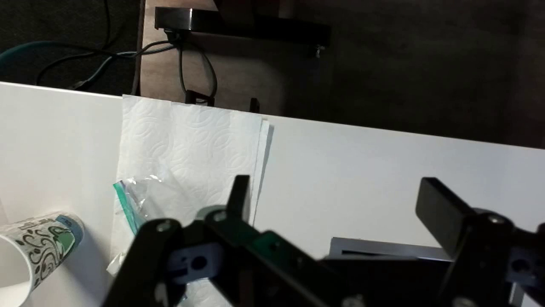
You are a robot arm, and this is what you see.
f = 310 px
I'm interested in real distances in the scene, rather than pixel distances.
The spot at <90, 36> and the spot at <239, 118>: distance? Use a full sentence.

The segment joining the spot at <90, 36> and the spot at <239, 118> has a length of 44.3 in.

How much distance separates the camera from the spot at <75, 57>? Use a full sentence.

The spot at <75, 57> lies at roughly 48.0 in from the camera.

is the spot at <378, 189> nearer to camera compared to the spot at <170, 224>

No

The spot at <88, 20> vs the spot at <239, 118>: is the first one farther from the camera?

Yes

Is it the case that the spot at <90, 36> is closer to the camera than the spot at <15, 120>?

No

